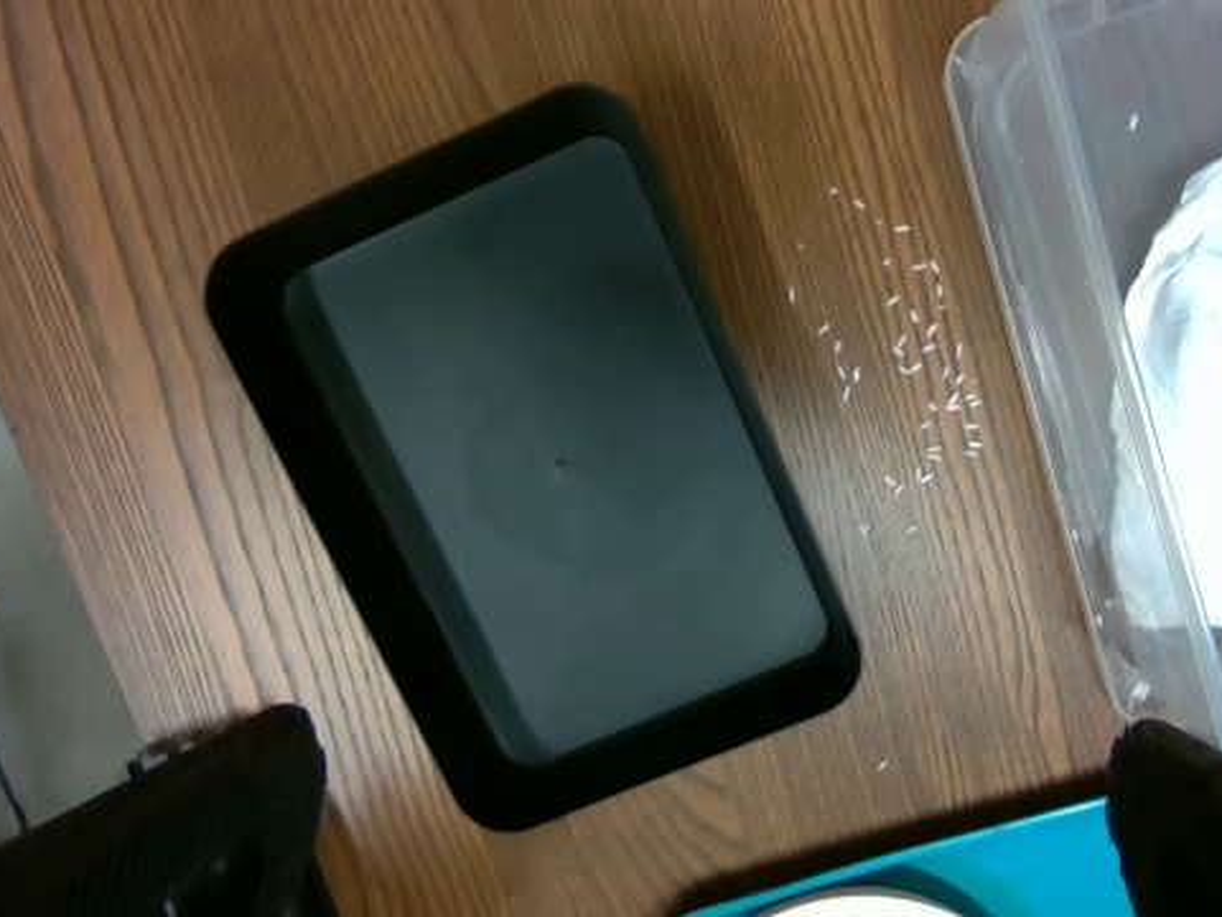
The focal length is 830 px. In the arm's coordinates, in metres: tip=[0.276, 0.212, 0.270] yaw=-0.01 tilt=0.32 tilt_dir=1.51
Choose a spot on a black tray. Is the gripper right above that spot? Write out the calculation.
Black tray: pixel (467, 319)
Spot straight below the gripper: (708, 453)
Gap right in the picture ≈ -0.108 m
Gap up in the picture ≈ 0.058 m
Picture right, in the arm's axes = (cos(yaw), sin(yaw)) = (cos(-0.01), sin(-0.01)) = (1.000, -0.010)
Picture up, in the arm's axes = (-sin(yaw), cos(yaw)) = (0.010, 1.000)
Move = gap right × picture right + gap up × picture up = -0.108 × (1.000, -0.010) + 0.058 × (0.010, 1.000) = (-0.107, 0.059) m
Goal = tip + move = (0.276, 0.212) + (-0.107, 0.059) = (0.169, 0.271) m
Distance to move = √((-0.107)² + 0.059²) = 0.122 m
Lined up (within 0.02 m)? 0.122 ≥ 0.02, so no
